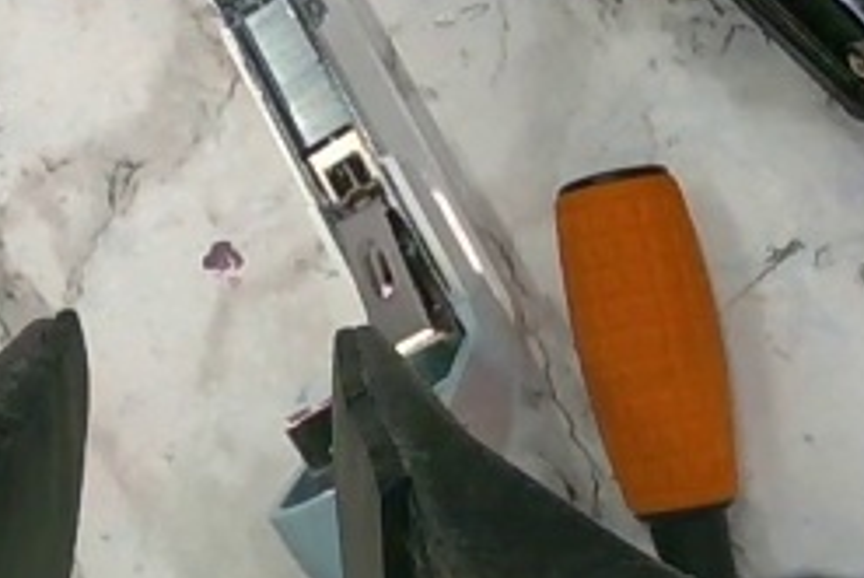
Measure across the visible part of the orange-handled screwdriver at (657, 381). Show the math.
Physical size ≈ 2.5 cm
Edge pixels: (592, 395), (726, 368)
Apparent size = √((726 - 592)² + (395 - 368)²) = 137 px
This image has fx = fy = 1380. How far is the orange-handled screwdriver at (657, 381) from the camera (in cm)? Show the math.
Depth = focal length × physical size / apparent size = 1380 × 2.5 / 137 = 25.2 cm
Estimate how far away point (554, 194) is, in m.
0.290
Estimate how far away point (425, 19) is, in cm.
31.0
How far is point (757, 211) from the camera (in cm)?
27.3
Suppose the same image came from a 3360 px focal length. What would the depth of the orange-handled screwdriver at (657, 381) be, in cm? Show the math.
Depth = focal length × physical size / apparent size = 3360 × 2.5 / 137 = 61.3 cm
